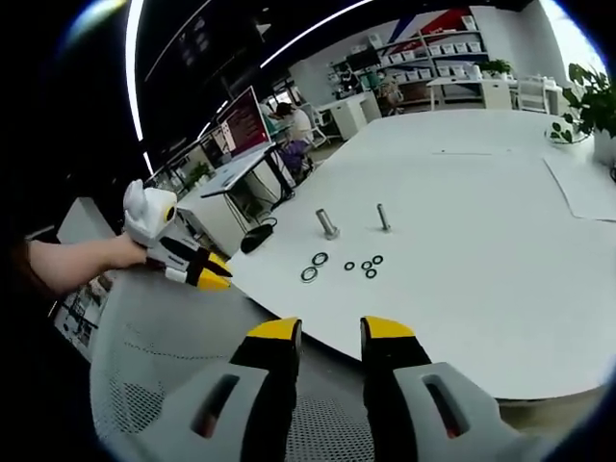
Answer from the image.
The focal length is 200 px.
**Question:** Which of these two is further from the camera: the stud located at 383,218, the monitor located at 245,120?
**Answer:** The monitor

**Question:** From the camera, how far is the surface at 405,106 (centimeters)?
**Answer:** About 458.3 cm

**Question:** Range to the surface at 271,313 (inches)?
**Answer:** About 13.6 in

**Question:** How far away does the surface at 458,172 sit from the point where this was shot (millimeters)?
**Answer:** About 400 mm

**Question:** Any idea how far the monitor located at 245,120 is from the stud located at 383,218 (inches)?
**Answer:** About 26.7 in

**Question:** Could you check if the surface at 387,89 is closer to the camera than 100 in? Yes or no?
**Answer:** No

